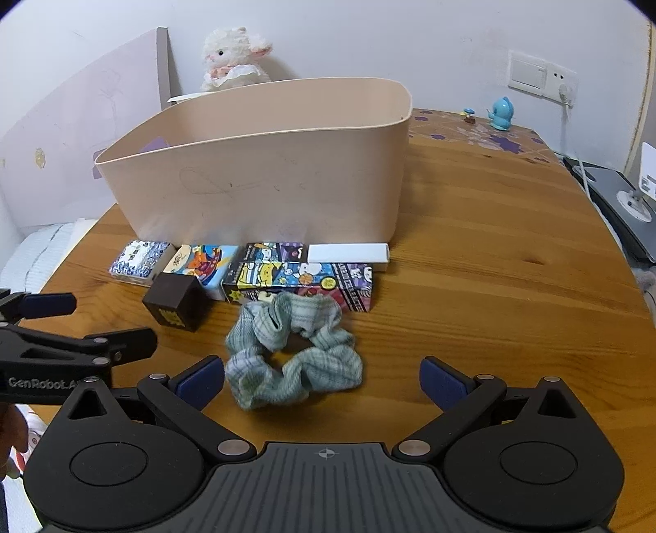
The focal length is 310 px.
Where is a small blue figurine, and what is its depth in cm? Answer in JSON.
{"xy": [502, 112], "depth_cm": 44.9}
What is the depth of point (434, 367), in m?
0.12
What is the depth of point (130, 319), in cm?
23.7
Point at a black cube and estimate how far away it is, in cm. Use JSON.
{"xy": [176, 300], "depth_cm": 20.6}
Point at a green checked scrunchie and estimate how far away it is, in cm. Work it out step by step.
Pixel: (326, 367)
Endpoints: (274, 296), (302, 400)
Size in the image = √((302 − 274)² + (400 − 296)²) = 108 px
Real size ≈ 6.2 cm
Depth = focal length × real size ÷ size in the image = 310 × 6.2 ÷ 108 = 17.8 cm
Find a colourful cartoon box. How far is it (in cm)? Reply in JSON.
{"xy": [206, 261], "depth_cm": 24.4}
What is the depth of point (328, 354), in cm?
17.4
